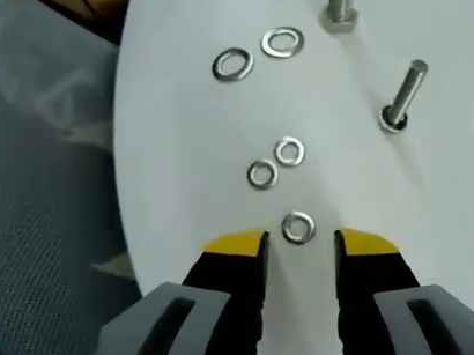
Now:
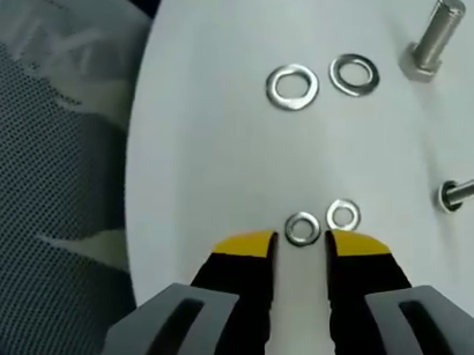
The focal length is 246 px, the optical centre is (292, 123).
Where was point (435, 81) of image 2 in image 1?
[356, 30]
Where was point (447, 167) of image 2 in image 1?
[382, 93]
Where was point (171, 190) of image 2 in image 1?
[152, 168]
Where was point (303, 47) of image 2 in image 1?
[239, 34]
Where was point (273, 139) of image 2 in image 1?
[224, 106]
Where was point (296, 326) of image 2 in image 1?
[274, 264]
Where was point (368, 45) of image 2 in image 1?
[290, 16]
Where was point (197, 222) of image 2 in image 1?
[175, 188]
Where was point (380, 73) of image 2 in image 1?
[304, 35]
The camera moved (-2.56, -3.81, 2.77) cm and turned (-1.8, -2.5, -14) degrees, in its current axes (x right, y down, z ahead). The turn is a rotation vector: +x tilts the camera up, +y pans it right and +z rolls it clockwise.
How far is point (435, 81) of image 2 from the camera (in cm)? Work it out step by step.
Same point in image 1: (356, 30)
Lens distortion: too large to triangulate
Depth ~ 16.5 cm
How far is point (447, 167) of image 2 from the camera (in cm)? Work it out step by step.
Same point in image 1: (382, 93)
Lens distortion: too large to triangulate
Depth ~ 13.6 cm
